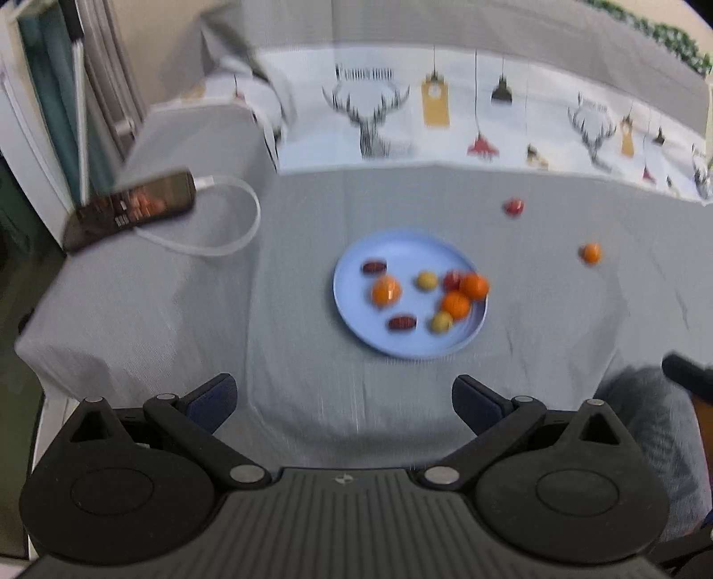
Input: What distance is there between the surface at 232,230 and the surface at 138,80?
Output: Around 847 mm.
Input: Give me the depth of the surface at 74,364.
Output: About 208 mm.
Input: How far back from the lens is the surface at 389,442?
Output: That's 333 mm.
